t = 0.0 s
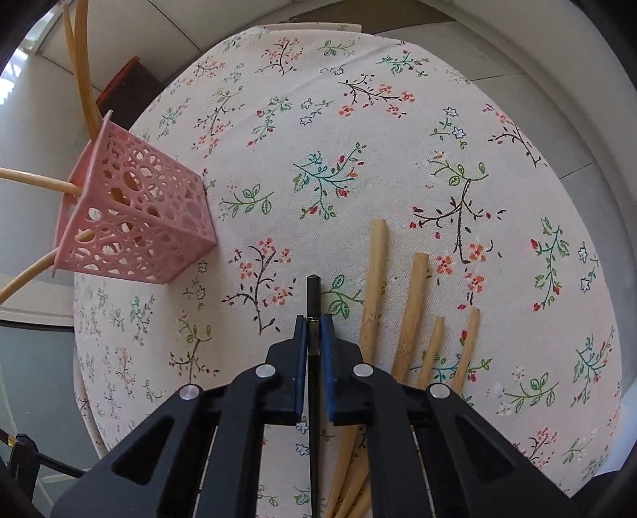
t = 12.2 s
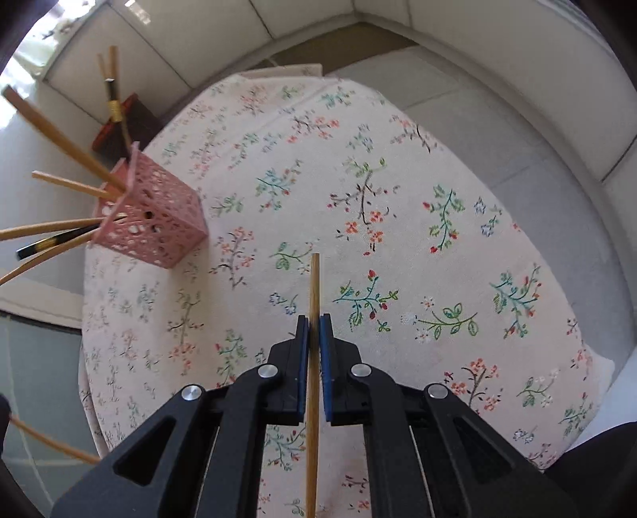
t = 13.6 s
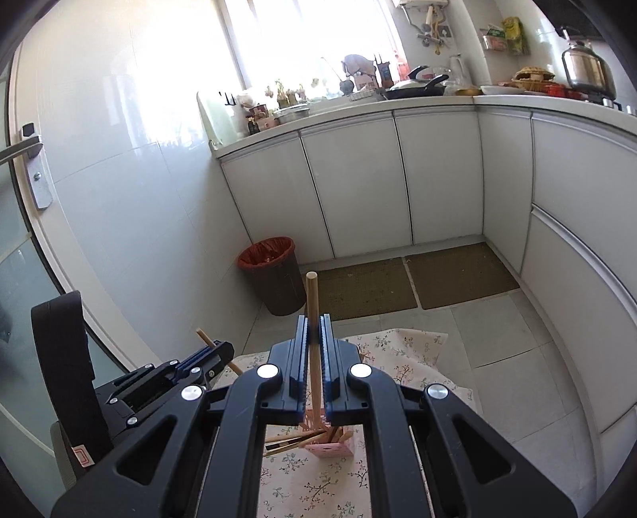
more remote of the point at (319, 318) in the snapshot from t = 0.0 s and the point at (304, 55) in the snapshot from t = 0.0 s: The point at (304, 55) in the snapshot from t = 0.0 s
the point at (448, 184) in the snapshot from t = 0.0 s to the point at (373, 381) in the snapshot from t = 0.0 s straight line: 4in
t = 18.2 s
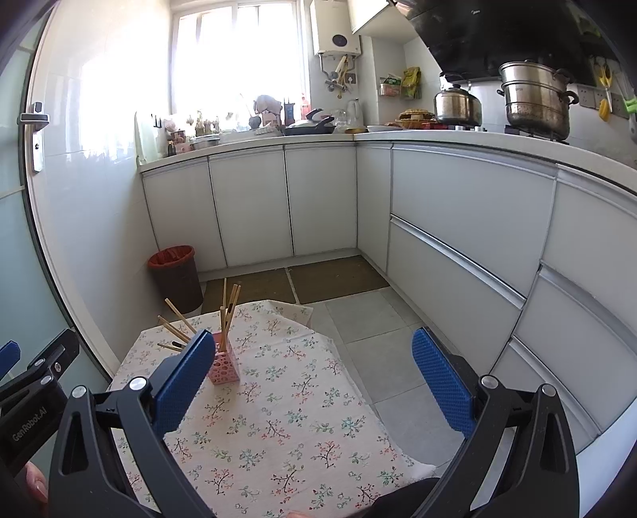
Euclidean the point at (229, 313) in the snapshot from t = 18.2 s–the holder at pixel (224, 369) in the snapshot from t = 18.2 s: 5in
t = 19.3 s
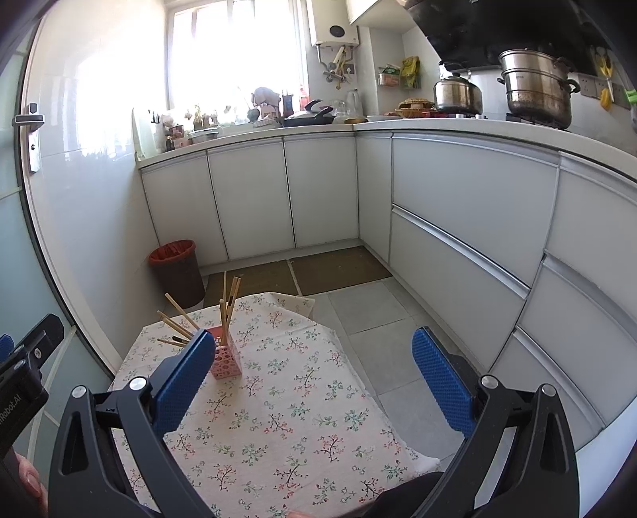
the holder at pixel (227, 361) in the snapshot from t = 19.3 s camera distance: 19in
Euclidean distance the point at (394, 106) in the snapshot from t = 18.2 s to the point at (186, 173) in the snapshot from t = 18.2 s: 55in
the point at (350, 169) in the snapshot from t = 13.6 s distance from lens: 39in
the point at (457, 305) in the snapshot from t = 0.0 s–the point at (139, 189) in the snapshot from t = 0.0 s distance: 7in
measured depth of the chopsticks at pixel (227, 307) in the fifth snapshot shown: 19in
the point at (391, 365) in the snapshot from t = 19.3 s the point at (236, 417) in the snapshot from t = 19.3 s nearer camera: The point at (236, 417) in the snapshot from t = 19.3 s
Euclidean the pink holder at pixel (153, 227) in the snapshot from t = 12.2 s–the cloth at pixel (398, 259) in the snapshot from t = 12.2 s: 8in
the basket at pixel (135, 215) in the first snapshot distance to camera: 4in
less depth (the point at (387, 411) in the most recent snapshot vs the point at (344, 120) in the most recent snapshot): The point at (387, 411) in the most recent snapshot
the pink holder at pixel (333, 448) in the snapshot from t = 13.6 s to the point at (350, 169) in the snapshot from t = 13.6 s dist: 38in
